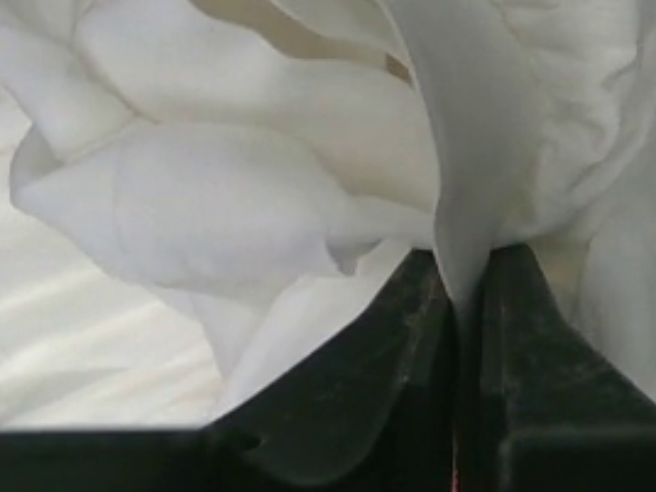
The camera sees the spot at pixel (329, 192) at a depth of 17cm.
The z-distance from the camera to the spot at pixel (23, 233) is 28cm.
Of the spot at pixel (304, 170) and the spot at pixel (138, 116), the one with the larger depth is the spot at pixel (138, 116).
